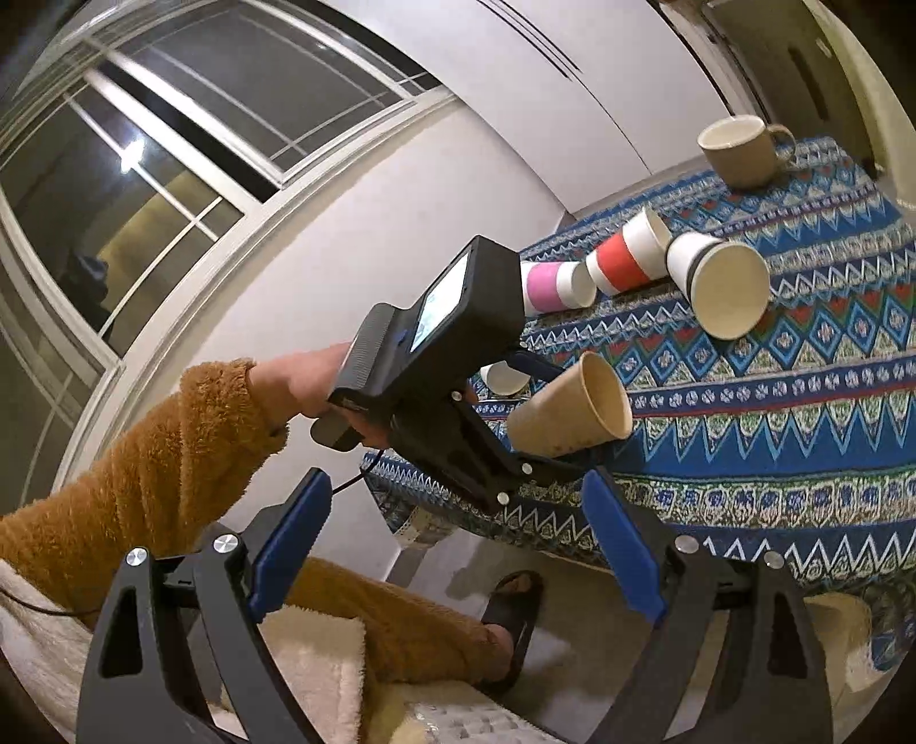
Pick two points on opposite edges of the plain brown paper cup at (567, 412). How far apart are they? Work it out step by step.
Actual size ≈ 5.6 cm
Edge pixels: (545, 385), (593, 445)
Size in the image = √((593 - 545)² + (445 - 385)²) = 77 px
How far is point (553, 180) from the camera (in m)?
1.475
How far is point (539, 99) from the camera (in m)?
1.128
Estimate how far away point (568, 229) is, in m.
0.567
